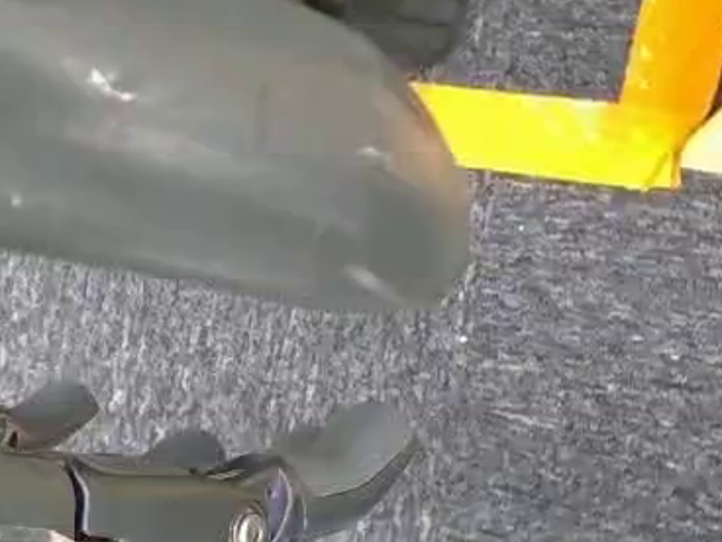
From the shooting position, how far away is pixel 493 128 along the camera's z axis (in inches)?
26.91

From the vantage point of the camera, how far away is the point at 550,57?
0.680 m

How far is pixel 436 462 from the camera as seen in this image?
68.6cm

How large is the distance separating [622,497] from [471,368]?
0.445 feet

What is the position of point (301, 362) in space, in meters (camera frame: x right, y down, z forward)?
(-0.051, 0.074, 0.702)

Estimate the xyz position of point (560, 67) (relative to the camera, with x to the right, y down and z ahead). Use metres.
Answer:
(0.147, -0.155, 0.679)

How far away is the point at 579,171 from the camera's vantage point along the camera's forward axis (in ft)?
2.216

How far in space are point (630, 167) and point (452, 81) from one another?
0.474 feet

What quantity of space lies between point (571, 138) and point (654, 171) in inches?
2.40

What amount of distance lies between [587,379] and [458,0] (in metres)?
0.304

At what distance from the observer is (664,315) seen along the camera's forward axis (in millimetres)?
664

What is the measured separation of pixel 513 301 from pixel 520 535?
0.567 feet

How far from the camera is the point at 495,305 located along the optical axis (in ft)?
2.233

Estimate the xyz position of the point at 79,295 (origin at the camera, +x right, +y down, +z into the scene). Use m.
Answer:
(-0.250, 0.023, 0.729)

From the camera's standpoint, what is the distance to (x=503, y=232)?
0.680 meters

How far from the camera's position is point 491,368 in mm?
680

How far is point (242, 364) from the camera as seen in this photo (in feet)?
2.327
